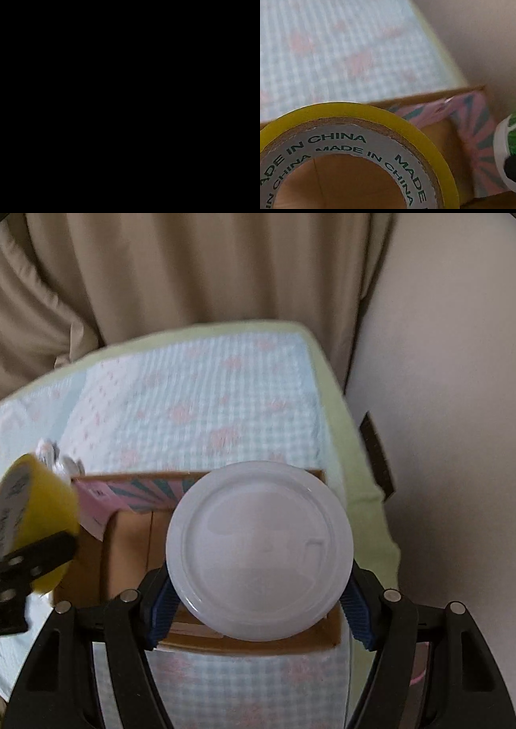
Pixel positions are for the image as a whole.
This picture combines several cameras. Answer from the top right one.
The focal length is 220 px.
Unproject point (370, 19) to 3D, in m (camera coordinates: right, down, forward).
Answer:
(-0.028, -0.163, 0.403)

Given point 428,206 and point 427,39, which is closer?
point 428,206

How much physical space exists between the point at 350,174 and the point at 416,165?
0.645 ft

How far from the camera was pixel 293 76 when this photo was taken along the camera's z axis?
11.94 inches

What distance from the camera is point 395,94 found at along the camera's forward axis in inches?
13.11

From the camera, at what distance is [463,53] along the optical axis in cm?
57.6

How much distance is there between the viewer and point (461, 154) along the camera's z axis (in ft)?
1.074

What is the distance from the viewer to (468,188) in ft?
1.010

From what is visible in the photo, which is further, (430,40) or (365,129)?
(430,40)

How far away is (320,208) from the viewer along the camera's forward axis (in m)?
0.228

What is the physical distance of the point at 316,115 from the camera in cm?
8.5

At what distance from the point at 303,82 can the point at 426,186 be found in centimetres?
26.4

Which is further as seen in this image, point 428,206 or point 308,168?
point 308,168

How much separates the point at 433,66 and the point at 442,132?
0.123 m

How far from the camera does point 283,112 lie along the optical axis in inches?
10.72

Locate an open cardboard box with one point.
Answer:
(476, 152)

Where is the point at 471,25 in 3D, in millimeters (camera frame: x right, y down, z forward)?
(228, -207, 528)
